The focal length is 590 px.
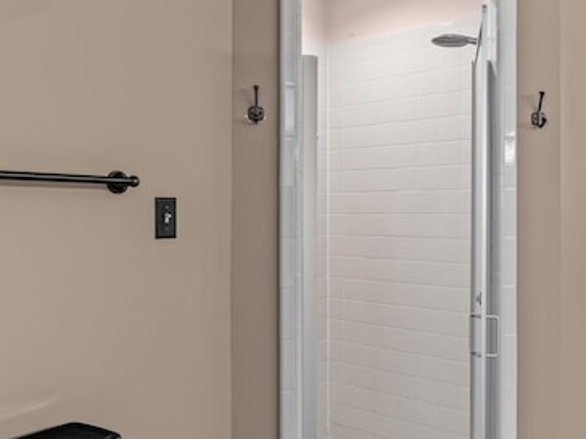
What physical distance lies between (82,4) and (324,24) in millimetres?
2077

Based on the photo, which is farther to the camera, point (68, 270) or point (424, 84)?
point (424, 84)

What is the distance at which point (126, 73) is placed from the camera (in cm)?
165

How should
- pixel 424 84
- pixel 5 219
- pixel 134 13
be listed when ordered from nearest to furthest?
pixel 5 219 → pixel 134 13 → pixel 424 84

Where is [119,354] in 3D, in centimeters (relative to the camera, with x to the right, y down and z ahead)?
(-45, 36, 163)

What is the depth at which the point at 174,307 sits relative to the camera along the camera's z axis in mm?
1765

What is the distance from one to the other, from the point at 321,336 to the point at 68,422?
6.75 ft

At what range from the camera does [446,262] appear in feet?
9.52

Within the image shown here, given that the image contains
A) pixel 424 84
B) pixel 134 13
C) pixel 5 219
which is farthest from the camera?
pixel 424 84

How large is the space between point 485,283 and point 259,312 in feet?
2.37

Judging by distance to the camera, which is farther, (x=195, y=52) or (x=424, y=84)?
(x=424, y=84)

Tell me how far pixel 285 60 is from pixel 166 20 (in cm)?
38

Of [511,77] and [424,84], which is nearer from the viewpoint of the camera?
[511,77]

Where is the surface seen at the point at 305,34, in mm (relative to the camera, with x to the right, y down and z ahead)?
(77, -1023, 3313)

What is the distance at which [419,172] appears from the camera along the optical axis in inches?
119

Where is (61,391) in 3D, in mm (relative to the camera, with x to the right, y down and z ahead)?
(-547, 415, 1496)

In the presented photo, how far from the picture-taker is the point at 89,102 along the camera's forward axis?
5.13 ft

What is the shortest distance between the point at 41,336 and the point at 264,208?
748 mm

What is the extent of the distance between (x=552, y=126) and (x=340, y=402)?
2.09 meters

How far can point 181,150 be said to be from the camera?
1782 mm

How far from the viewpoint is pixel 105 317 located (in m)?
1.59

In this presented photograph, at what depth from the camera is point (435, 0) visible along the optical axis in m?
2.95

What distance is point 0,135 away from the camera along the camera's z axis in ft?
4.57
